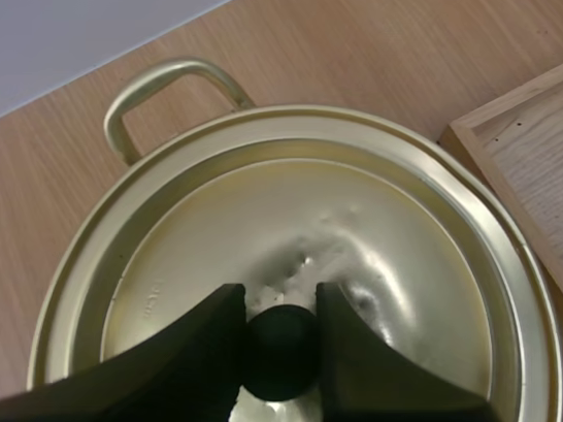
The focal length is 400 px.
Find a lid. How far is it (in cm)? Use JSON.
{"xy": [278, 200], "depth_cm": 14.4}
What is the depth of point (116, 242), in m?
0.143
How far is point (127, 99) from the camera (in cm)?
14.0
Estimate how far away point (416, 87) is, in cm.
23.4
